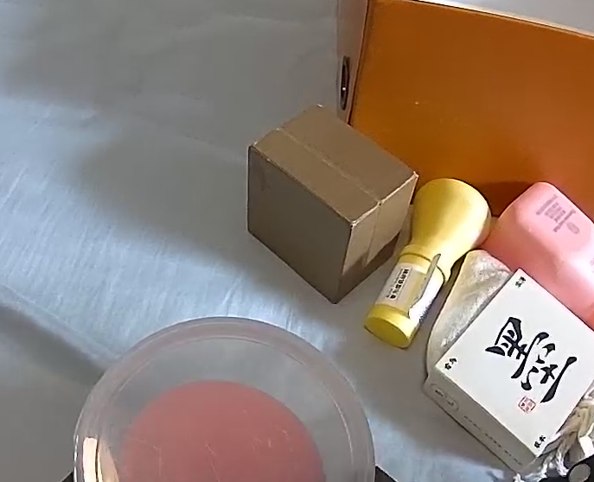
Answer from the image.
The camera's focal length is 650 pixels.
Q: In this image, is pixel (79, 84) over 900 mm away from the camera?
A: No.
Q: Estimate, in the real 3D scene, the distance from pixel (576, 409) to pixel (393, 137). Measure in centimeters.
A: 14.5 cm.
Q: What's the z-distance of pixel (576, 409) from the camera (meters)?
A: 0.251 m.
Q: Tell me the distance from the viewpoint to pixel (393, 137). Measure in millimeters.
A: 296 mm.
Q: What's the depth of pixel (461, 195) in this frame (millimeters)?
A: 301 mm.
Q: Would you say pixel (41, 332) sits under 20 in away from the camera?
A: Yes.
